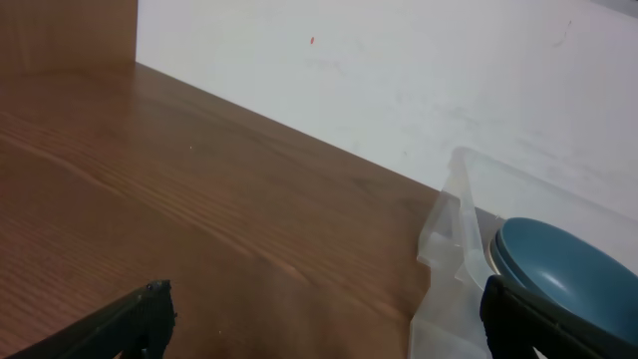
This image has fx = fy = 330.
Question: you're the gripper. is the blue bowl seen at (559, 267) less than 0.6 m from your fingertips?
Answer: yes

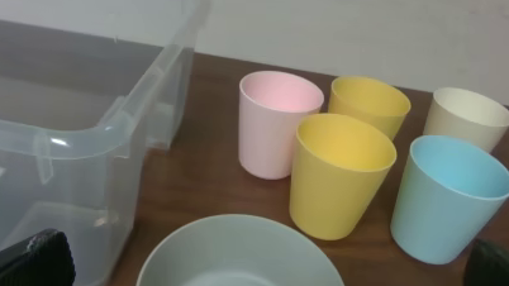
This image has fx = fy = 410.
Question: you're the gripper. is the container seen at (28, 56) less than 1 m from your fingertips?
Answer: yes

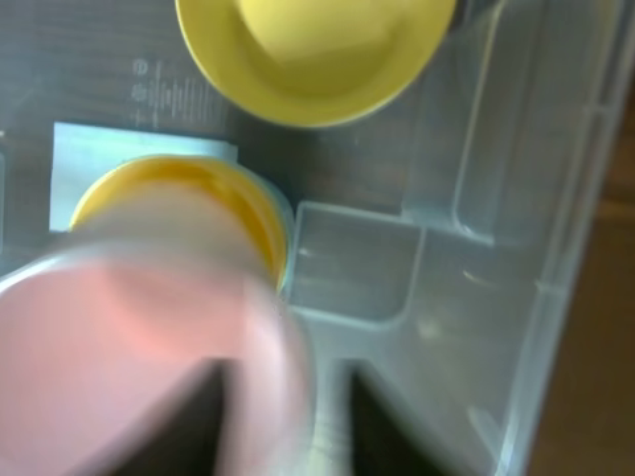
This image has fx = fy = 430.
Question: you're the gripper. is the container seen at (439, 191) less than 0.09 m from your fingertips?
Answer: no

